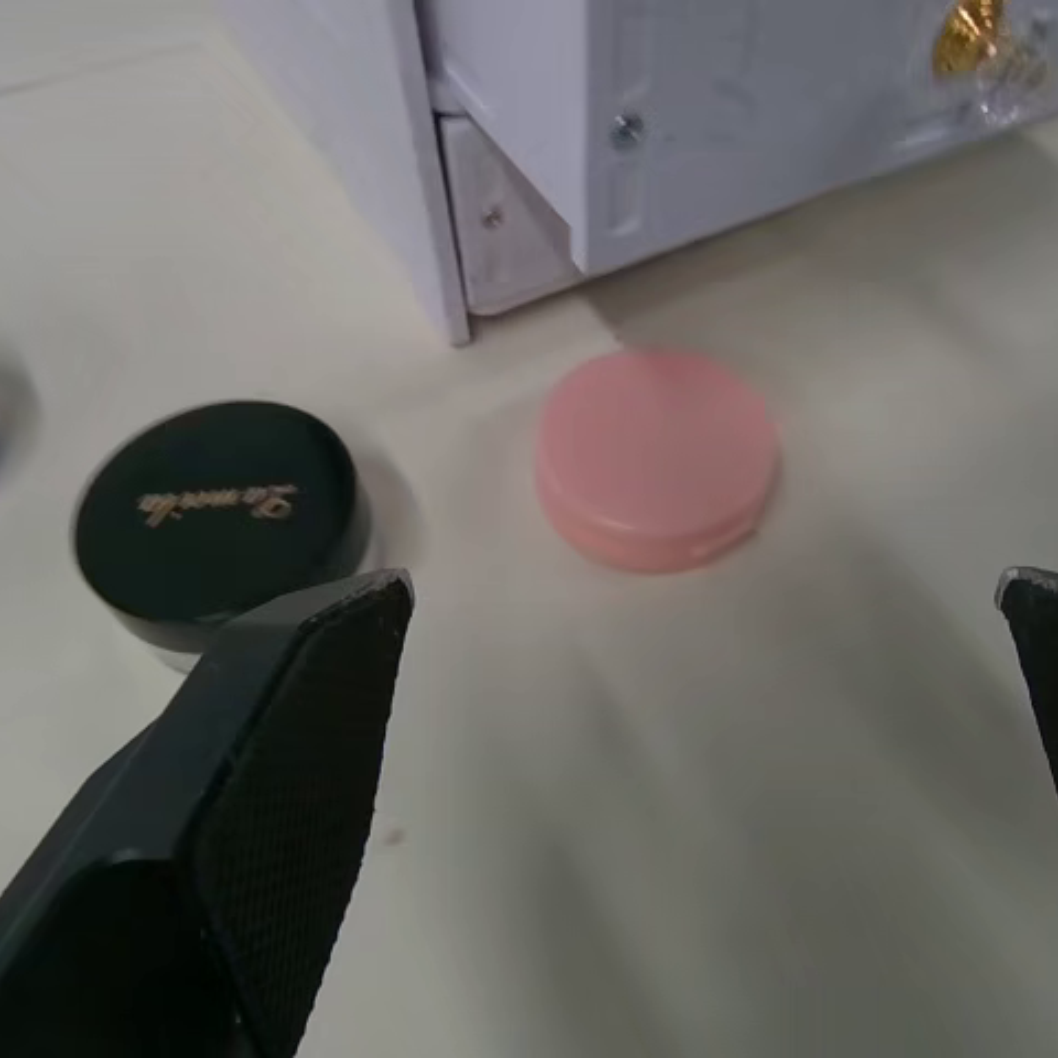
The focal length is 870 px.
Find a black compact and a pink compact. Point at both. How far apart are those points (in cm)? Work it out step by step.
Black compact: pixel (230, 508), depth ≈ 16.7 cm
Pink compact: pixel (660, 450), depth ≈ 19.7 cm
Offset in the image plane ≈ 8.5 cm
Depth offset = 19.7 − 16.7 = 3.0 cm
Straight-line distance = √(offset in the image plane² + depth offset²) = √(8.5² + 3.0²) = 9.0 cm
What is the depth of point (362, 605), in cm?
8.6
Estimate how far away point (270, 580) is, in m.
0.159
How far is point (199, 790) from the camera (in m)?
0.057
